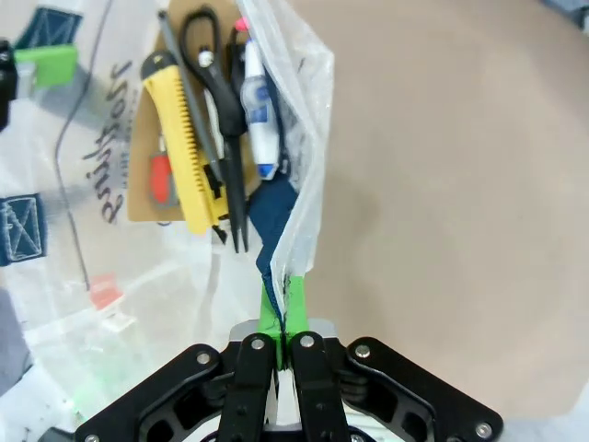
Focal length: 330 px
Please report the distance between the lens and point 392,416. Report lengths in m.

0.09

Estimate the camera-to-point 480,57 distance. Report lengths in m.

0.32

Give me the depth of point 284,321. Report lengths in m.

0.12

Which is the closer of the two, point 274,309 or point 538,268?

point 274,309

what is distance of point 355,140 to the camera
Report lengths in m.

0.35

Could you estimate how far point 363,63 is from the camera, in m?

0.33

